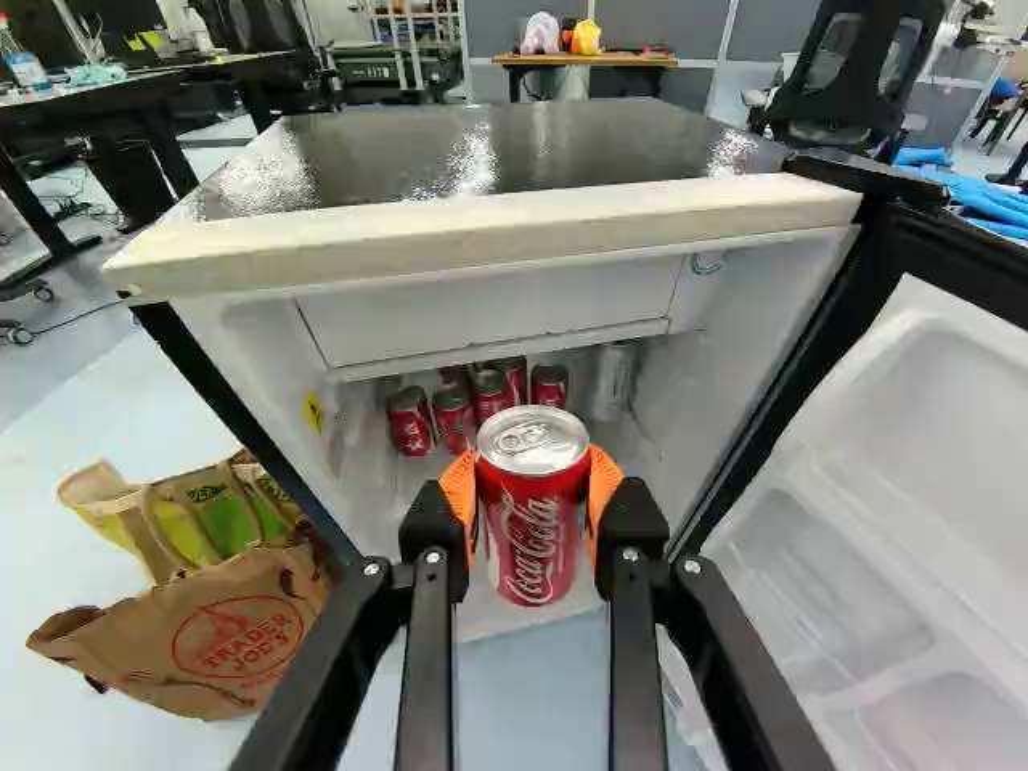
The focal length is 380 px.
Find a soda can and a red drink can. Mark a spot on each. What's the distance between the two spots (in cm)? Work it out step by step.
Soda can: pixel (408, 416), depth ~ 52.0 cm
Red drink can: pixel (519, 376), depth ~ 55.6 cm
Gap across the image ~ 15.9 cm
Depth gap = 55.6 - 52.0 = 3.6 cm
Total distance = sqrt(gap across the image**2 + depth gap**2) = sqrt(15.9**2 + 3.6**2) = 16.3 cm
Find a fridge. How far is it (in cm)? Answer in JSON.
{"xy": [823, 421], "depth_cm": 25.4}
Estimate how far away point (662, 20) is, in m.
2.282
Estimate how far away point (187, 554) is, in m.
0.766
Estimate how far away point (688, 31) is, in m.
2.295
